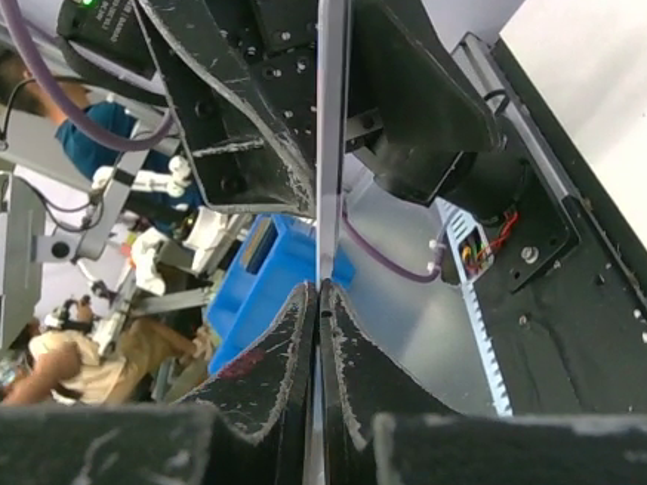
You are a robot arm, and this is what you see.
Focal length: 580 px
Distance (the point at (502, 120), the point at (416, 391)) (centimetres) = 53.7
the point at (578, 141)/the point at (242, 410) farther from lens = point at (578, 141)
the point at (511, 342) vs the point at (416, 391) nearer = point at (416, 391)
